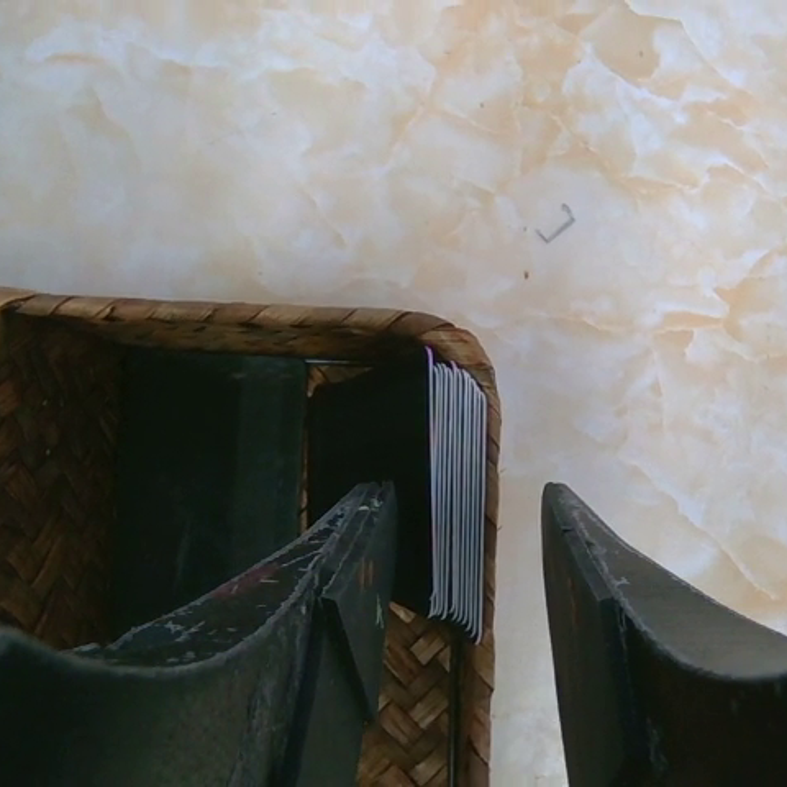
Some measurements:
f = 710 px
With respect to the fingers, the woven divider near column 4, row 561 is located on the left.
